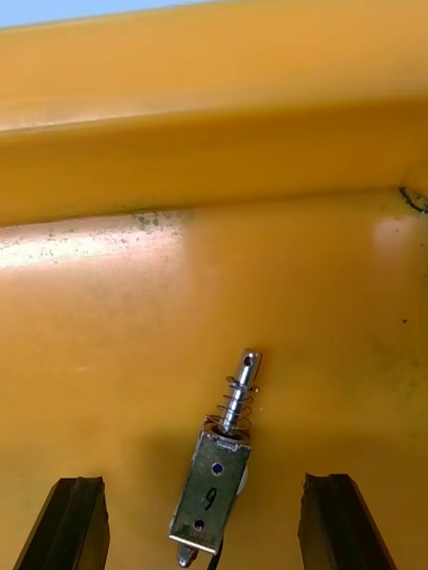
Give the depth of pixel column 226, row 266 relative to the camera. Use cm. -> About 12.7 cm.
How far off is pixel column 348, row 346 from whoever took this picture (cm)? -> Approximately 12.7 cm.
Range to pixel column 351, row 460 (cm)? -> It's about 12.8 cm away.
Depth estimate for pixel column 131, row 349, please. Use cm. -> Maybe 12.9 cm.
